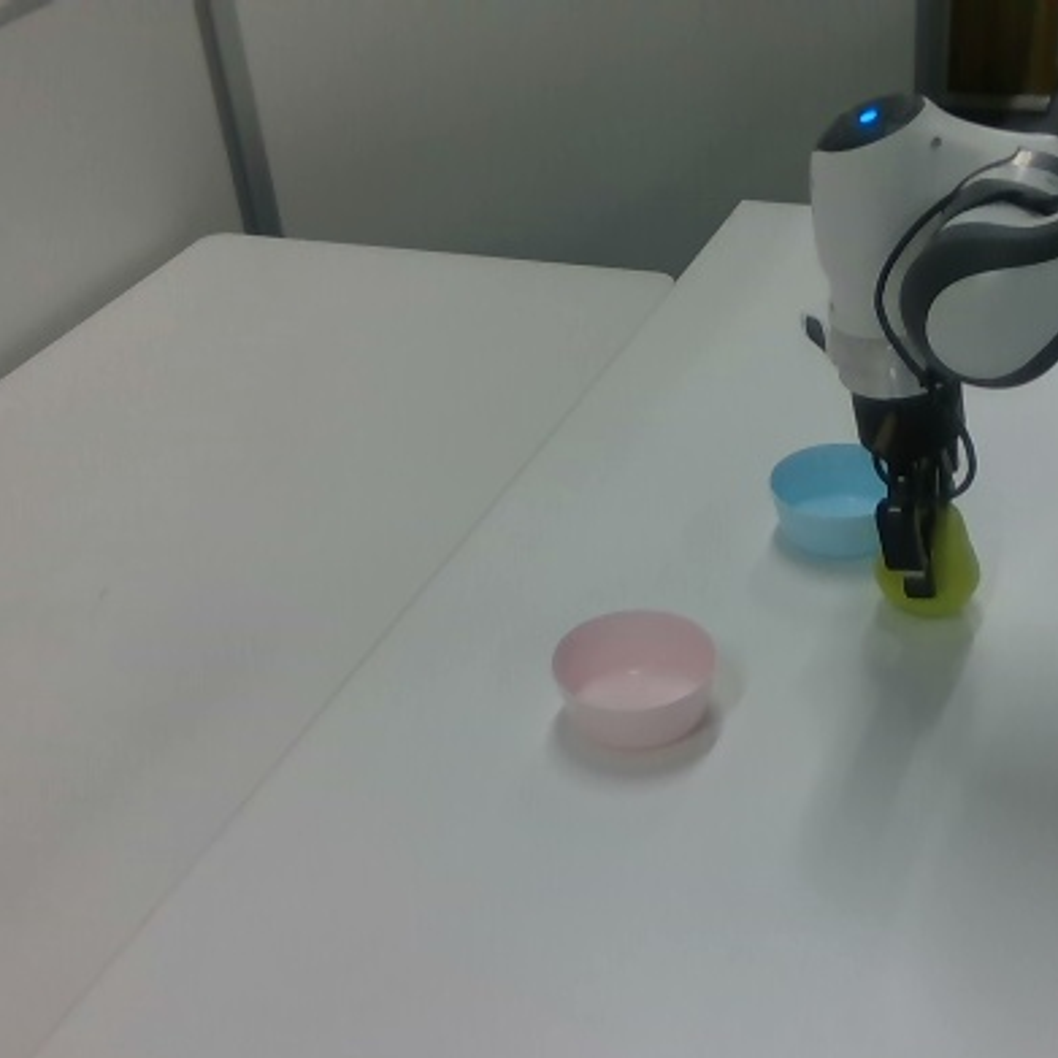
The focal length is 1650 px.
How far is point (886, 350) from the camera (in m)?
1.061
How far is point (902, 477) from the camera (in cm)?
113.3
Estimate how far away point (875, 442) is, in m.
1.126
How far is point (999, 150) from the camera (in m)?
0.985
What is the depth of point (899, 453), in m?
1.119
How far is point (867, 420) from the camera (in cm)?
112.0
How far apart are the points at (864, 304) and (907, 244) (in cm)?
5.0
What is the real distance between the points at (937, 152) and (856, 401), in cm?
18.8
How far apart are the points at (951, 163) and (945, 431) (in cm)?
19.1
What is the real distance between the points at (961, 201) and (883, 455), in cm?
20.6
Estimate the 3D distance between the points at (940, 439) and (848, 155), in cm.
21.4
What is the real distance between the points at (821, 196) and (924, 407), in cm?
16.2
